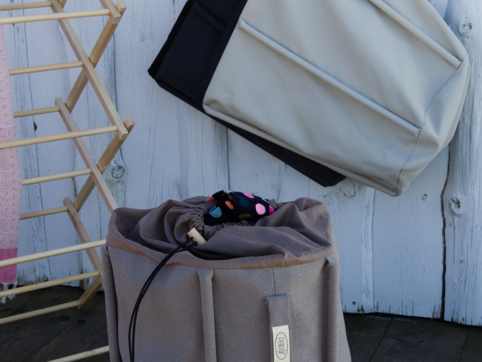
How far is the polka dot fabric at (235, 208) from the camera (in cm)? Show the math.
Edges: (204, 216), (274, 208)
Actual size ~ 12.7 cm
Size in pixels = sqrt((274 - 204)**2 + (216 - 208)**2) = 70 px
Focal length ~ 860 px
Depth = focal length * actual size / size in pixels = 860 * 12.7 / 70 = 156.0 cm
